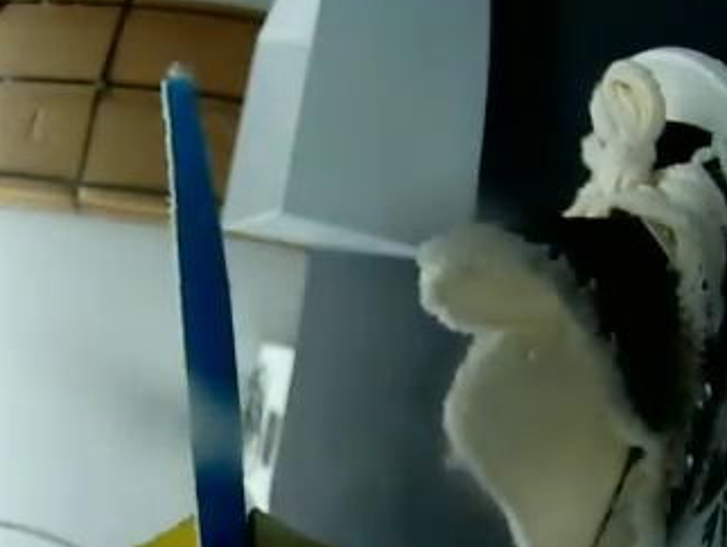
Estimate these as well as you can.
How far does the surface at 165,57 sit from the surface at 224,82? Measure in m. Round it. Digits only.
0.2
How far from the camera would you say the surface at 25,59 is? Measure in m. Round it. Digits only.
1.2
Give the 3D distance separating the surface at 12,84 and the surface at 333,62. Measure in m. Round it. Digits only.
1.5
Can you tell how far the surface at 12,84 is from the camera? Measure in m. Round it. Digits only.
1.2
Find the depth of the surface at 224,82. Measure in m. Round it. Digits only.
1.4
